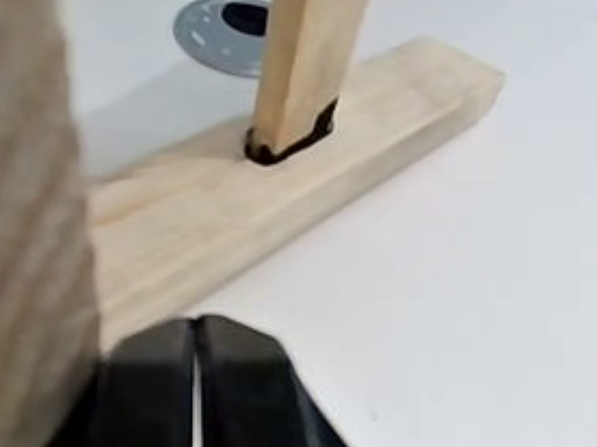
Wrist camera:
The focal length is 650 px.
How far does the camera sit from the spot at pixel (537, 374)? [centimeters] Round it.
19

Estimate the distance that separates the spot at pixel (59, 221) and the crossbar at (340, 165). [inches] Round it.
6

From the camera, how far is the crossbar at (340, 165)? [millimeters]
216

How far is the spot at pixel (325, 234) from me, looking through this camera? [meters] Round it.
0.22

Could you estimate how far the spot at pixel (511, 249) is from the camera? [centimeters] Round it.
23

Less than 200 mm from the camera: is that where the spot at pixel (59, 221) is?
yes

